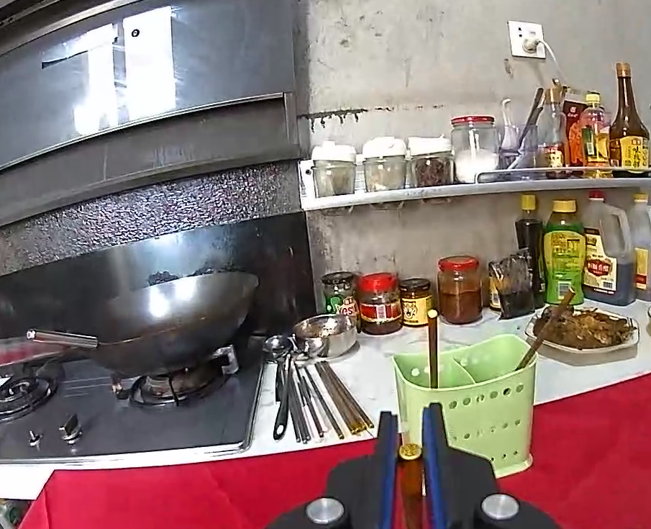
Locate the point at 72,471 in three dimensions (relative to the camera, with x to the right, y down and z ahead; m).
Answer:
(-0.380, 0.276, 0.513)

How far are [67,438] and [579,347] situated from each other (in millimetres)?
846

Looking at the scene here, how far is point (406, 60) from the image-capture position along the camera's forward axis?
85.8 cm

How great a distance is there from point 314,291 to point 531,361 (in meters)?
0.597

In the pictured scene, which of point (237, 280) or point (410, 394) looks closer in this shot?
point (410, 394)

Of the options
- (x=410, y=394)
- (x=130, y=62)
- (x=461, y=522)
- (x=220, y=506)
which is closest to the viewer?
(x=461, y=522)

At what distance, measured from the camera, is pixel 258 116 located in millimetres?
841

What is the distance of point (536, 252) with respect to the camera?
0.900 meters

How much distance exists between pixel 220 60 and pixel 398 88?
36.6 centimetres

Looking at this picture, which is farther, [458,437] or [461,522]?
[458,437]

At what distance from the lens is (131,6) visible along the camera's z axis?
0.744 m

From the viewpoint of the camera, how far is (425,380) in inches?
18.20

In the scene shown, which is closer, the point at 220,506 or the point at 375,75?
the point at 220,506

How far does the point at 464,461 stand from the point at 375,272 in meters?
0.858

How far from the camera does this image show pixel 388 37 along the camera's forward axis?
84.7cm

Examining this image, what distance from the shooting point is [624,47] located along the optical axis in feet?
2.776

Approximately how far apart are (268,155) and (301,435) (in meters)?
0.524

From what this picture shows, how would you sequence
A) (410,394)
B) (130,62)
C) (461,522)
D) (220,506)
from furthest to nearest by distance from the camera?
(130,62), (220,506), (410,394), (461,522)

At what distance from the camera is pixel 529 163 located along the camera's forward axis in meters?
0.815

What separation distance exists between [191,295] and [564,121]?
855mm

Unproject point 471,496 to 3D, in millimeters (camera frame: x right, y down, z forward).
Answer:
(28, 47, 77)

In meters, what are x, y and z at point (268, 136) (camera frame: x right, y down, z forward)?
(-0.117, -0.252, 0.849)

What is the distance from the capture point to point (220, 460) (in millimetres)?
522
